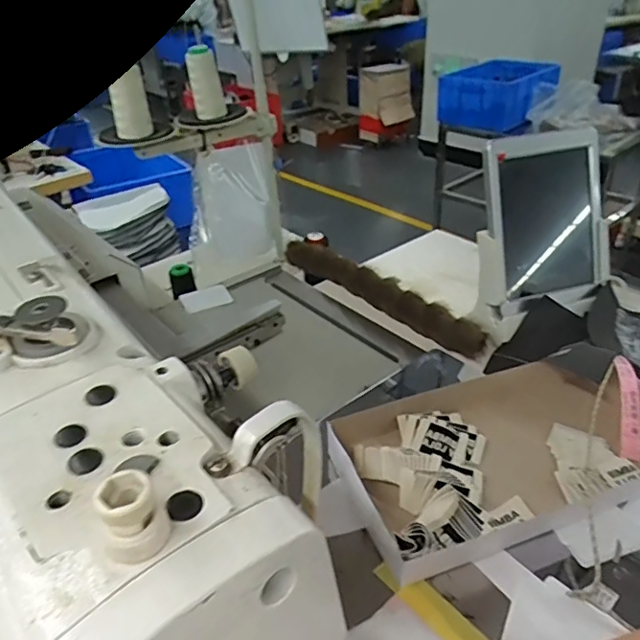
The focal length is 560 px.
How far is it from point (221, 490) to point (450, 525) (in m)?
0.32

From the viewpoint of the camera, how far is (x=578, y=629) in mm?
397

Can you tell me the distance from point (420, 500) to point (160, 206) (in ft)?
3.97

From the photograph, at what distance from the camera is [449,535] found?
0.45m

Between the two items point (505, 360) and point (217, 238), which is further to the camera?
point (217, 238)

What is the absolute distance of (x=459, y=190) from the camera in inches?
98.59

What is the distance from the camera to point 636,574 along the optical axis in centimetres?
43.1

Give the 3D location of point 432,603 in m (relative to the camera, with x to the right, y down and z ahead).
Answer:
(0.083, 0.209, 0.412)

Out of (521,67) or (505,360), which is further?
(521,67)

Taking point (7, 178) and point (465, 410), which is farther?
point (7, 178)

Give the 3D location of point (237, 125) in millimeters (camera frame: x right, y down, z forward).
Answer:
(-142, -334, 953)

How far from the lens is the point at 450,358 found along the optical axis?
65.5cm

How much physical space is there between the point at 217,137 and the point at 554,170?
0.54 metres

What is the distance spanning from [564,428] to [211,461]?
45.1 centimetres

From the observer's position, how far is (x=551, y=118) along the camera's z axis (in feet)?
6.90

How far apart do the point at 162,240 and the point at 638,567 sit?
52.73 inches

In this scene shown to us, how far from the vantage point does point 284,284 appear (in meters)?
0.82

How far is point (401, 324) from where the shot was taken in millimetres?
732

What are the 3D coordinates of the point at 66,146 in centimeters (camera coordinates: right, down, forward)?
(-86.6, -59.4, 190.4)

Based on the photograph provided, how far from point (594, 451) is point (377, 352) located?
26.2 cm

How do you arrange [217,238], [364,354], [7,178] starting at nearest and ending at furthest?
[364,354] < [217,238] < [7,178]

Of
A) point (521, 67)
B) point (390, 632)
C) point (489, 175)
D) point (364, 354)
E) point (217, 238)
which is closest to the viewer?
point (390, 632)

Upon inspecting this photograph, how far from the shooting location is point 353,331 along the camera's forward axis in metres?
0.72
